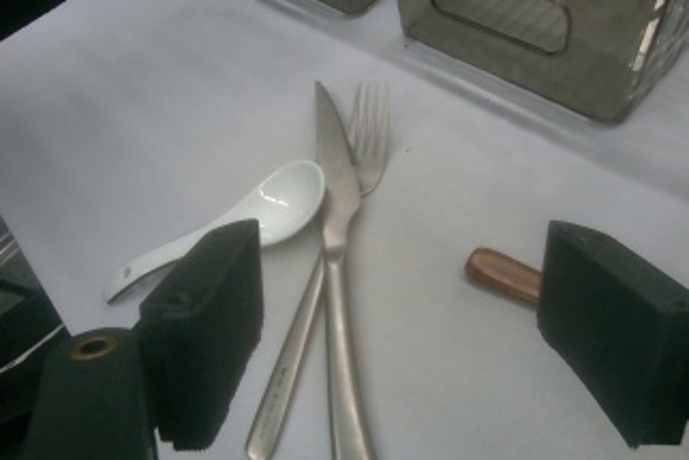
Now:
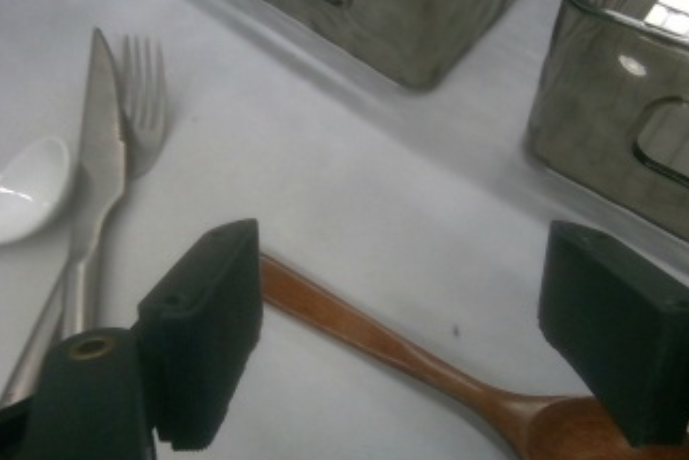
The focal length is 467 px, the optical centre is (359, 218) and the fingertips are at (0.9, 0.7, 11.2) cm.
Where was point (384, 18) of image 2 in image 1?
[592, 65]
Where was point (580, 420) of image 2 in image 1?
out of view
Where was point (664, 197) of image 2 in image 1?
out of view
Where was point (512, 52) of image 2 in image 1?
[686, 92]
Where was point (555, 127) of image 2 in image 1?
out of view
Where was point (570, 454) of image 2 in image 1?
out of view
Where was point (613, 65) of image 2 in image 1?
out of view
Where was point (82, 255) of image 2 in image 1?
[334, 256]
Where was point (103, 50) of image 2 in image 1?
[325, 97]
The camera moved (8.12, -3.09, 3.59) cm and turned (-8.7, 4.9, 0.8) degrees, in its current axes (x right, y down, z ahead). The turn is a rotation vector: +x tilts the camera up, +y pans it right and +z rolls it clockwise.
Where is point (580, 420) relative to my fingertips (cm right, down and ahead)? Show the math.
In image 1: out of view, so can't triangulate
Depth by eye ≈ 13.8 cm
Right of the camera = (x - centre x) × depth / focal length = (580 - 359) × 13.8 / 467 = 6.5 cm
Down from the camera = (y - centre y) × depth / focal length = (420 - 218) × 13.8 / 467 = 6.0 cm
From the fingertips = (right, down, depth) - fingertips = (6.5, 6.0, 13.8) - (0.9, 0.7, 11.2) = (5.6, 5.3, 2.6) cm
If I closed now, would that point be between the fingertips? no
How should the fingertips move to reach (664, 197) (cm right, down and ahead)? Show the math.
In image 1: out of view, so can't triangulate
Depth by eye ≈ 14.9 cm
Right of the camera = (x - centre x) × depth / focal length = (664 - 359) × 14.9 / 467 = 9.7 cm
Down from the camera = (y - centre y) × depth / focal length = (197 - 218) × 14.9 / 467 = -0.7 cm
From the fingertips = (right, down, depth) - fingertips = (9.7, -0.7, 14.9) - (0.9, 0.7, 11.2) = (8.8, -1.4, 3.7) cm
If I closed now, would that point be between the fingertips? no
